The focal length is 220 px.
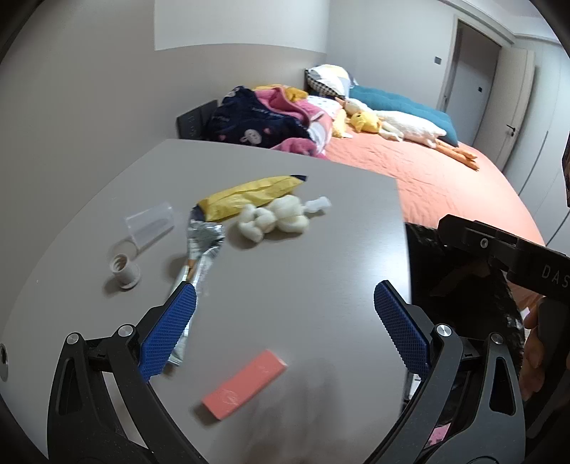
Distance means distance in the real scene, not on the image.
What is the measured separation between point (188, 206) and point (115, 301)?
0.511 feet

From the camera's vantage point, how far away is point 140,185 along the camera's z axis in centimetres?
30.5

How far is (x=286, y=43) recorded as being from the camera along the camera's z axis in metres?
0.900

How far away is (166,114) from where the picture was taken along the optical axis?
15.85 inches

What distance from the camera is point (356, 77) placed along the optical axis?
2.175 m

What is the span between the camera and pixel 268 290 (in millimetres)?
198

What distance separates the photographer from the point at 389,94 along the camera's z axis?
1594 millimetres

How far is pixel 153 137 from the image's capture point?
1.280ft

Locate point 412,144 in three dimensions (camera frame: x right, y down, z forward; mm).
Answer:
(849, -551, 1235)

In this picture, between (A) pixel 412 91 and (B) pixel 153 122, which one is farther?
(A) pixel 412 91

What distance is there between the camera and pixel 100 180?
0.289 meters

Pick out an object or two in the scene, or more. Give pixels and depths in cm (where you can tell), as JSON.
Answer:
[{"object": "clear plastic cup", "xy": [151, 228]}, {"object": "yellow wrapper", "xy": [249, 198]}, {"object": "white wad", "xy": [274, 220], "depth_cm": 23.5}, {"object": "white cap", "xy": [123, 271], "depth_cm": 16.8}, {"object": "grey table", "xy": [303, 286], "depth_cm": 20.4}, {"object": "pink box", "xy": [244, 386], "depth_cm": 12.1}]

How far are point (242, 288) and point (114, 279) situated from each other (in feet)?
0.496

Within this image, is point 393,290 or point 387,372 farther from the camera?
point 387,372

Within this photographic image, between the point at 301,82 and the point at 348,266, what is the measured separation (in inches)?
63.69

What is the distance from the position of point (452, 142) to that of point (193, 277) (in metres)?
2.040

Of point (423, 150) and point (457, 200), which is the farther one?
point (423, 150)

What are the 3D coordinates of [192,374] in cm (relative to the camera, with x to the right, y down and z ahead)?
(-7.5, 11.9, 13.6)
